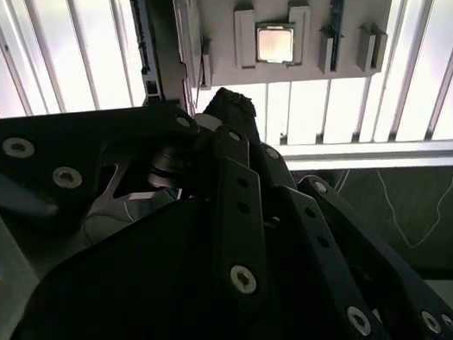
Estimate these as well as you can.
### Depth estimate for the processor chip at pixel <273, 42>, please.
0.309 meters.

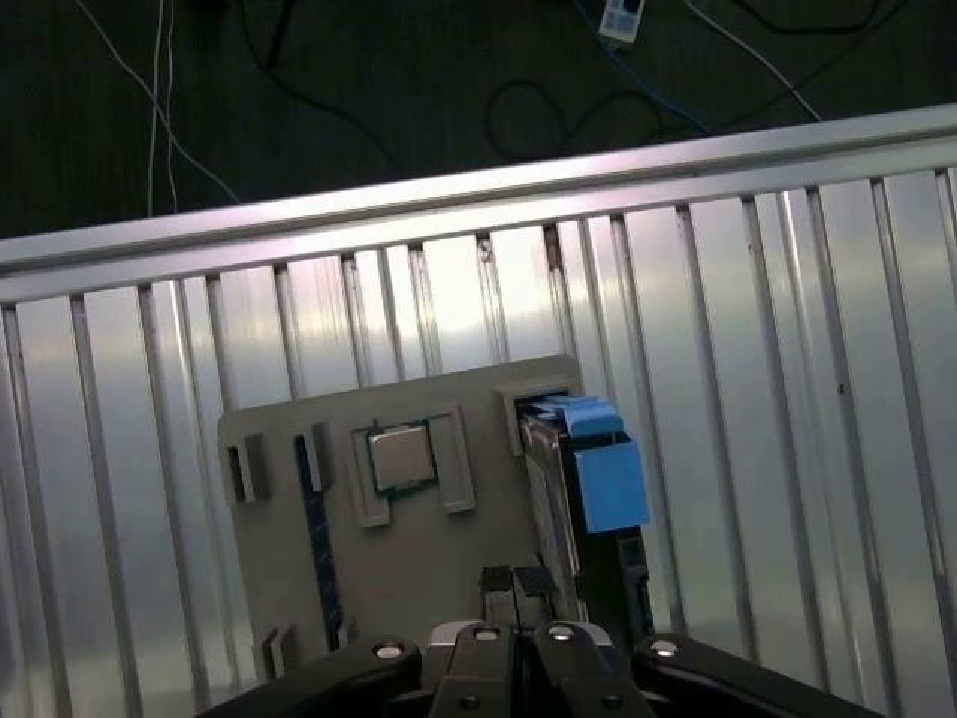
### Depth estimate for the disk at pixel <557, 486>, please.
0.207 meters.

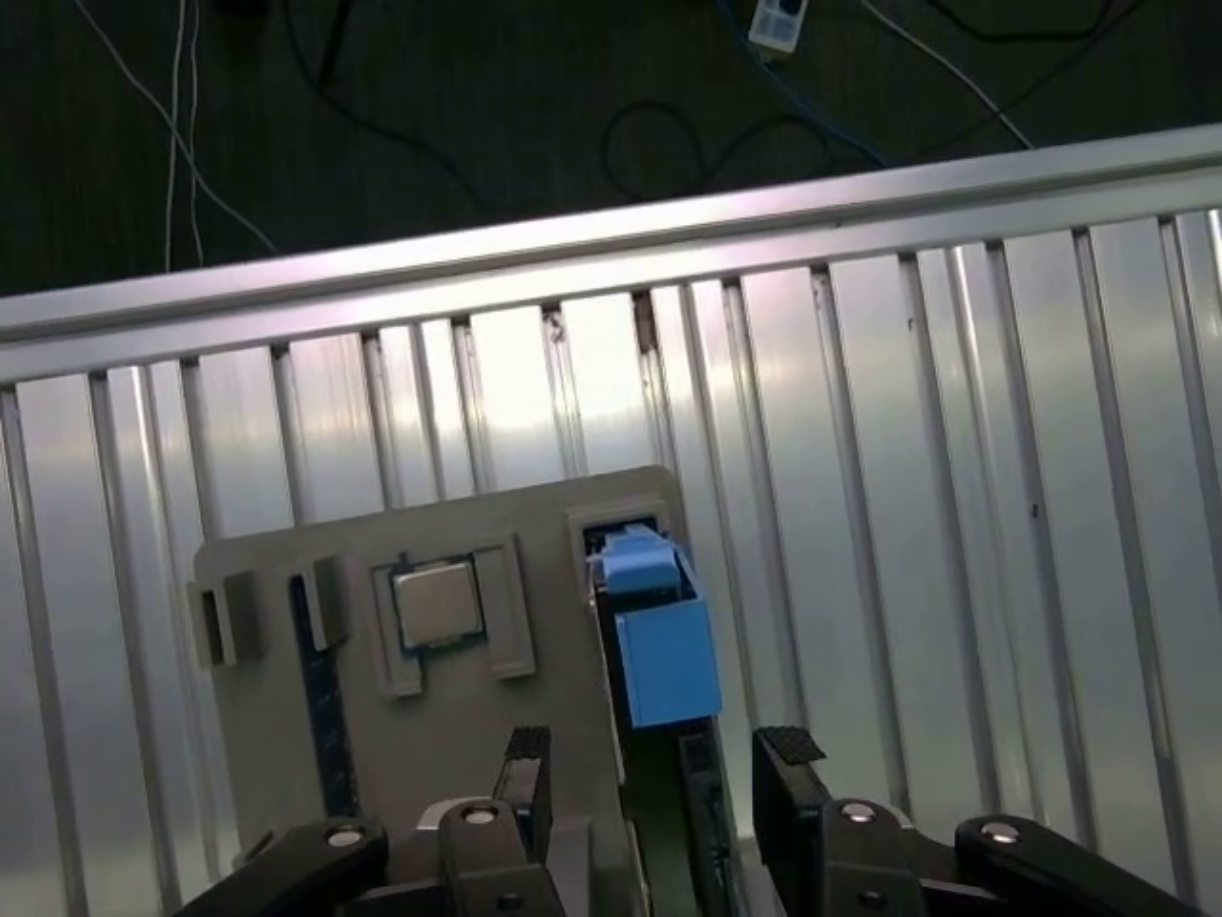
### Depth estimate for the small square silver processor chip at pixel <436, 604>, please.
0.310 meters.

